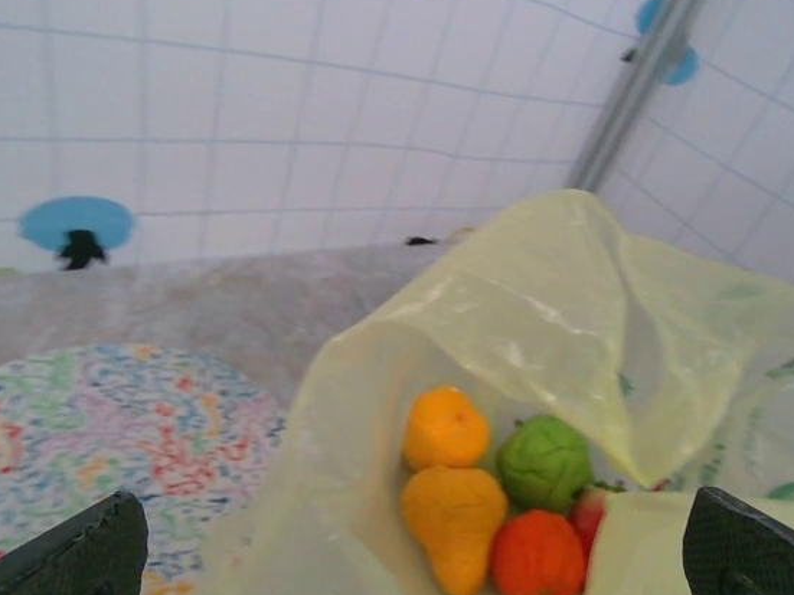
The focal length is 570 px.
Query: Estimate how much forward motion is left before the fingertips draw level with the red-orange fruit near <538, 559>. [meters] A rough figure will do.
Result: approx. 0.17m
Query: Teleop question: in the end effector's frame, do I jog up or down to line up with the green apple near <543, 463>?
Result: down
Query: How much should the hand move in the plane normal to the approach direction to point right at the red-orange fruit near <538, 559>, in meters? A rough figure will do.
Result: 0.08m right / 0.22m down
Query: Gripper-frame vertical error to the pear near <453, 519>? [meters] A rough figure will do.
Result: 0.20m down
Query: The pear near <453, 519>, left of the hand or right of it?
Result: right
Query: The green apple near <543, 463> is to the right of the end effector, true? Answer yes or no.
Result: yes
